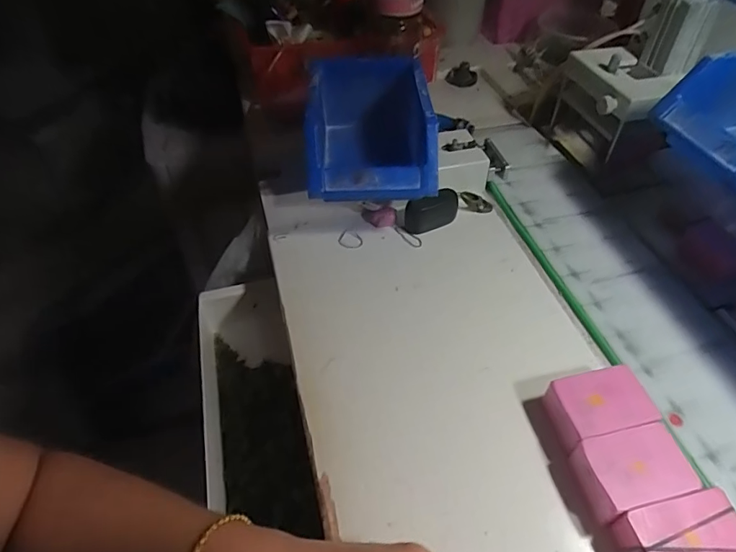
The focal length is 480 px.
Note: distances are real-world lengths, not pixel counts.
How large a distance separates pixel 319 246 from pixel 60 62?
810mm

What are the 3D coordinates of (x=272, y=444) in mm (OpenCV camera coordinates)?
(-91, 161, 471)

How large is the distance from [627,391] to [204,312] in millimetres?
427

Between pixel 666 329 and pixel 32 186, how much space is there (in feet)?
4.203

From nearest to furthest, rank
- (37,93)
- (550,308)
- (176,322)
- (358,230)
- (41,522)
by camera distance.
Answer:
(41,522) < (550,308) < (358,230) < (37,93) < (176,322)

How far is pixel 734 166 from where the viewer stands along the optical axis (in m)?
0.358

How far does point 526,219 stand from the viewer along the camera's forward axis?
0.522 meters

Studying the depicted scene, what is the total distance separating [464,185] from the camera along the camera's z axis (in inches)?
21.98

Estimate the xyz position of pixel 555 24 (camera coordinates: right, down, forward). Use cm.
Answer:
(34.5, -46.4, 85.8)

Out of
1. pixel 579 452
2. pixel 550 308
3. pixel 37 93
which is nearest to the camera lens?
pixel 579 452

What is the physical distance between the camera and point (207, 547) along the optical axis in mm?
270

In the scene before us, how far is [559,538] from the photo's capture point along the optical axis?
31.2 centimetres

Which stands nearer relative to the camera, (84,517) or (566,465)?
(84,517)

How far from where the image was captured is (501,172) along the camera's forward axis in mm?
560

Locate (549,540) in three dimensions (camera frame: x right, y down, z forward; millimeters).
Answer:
(122, 177, 312)

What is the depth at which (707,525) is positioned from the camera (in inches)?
11.10

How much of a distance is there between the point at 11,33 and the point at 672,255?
3.887 feet

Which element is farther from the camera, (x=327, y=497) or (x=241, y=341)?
(x=241, y=341)

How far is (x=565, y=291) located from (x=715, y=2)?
14.17 inches

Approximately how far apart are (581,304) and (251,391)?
1.112 feet

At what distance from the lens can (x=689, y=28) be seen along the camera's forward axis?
488mm

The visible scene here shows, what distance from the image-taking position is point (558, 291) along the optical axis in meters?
0.458

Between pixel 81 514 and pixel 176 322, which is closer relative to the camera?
pixel 81 514
